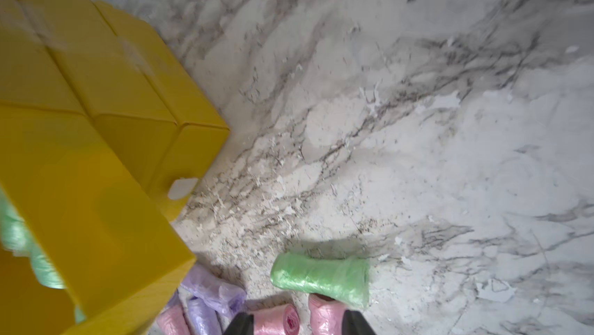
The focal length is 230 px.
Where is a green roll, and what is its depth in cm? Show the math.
Position in the image: (337, 278)
Edges: (270, 276), (368, 284)
Span in pixels = sqrt((368 - 270)^2 + (284 - 276)^2) = 98 px
Physical span: about 10.3 cm
Distance from the camera = focal length * physical span / span in pixels = 230 * 10.3 / 98 = 24.2 cm
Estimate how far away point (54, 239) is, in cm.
10.6
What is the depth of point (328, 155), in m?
0.249
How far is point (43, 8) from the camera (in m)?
0.203
